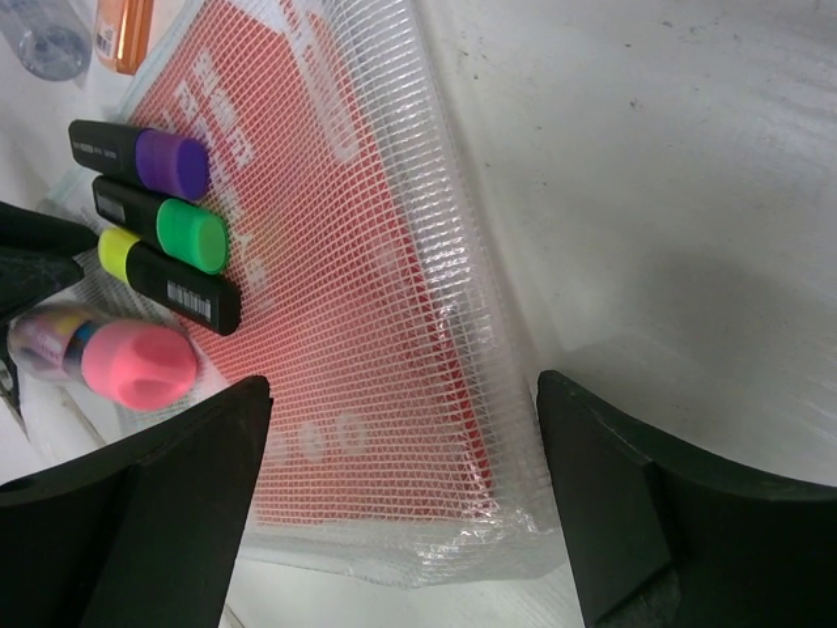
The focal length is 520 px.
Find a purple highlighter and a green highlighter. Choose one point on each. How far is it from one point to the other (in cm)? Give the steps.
Purple highlighter: pixel (154, 160), depth ≈ 21.8 cm
Green highlighter: pixel (181, 229), depth ≈ 21.9 cm
Difference in the image plane ≈ 3.1 cm
Depth difference = 21.9 - 21.8 = 0.1 cm
Straight-line distance = sqrt(difference in the image plane^2 + depth difference^2) = sqrt(3.1^2 + 0.1^2) = 3.1 cm
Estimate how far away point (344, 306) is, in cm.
18.9
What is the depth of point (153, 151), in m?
0.218
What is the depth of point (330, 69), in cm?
16.9
